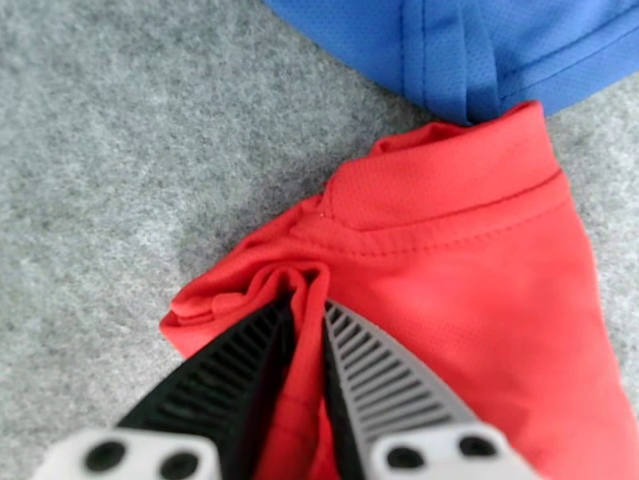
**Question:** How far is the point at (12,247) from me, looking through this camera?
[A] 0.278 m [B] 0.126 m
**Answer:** B

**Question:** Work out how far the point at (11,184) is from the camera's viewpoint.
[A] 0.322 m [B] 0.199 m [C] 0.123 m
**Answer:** C

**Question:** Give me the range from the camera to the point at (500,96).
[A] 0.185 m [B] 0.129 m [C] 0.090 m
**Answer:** B

